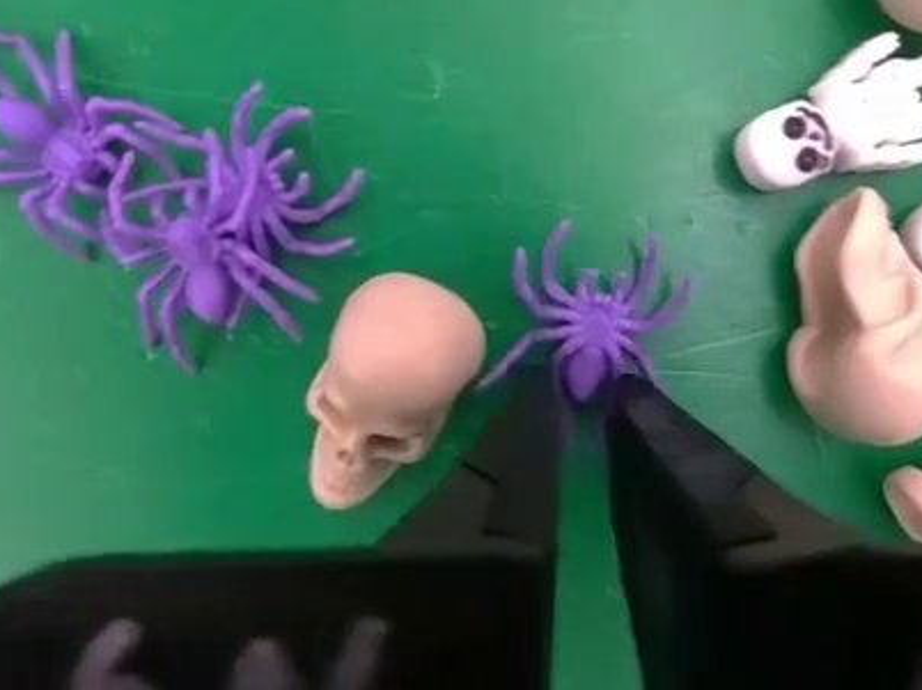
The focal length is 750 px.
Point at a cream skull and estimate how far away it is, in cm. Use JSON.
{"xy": [386, 381], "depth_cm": 8.9}
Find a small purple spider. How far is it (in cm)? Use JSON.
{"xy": [581, 331], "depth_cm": 10.6}
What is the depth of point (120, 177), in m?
0.10
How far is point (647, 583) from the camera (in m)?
0.08
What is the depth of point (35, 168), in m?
0.11
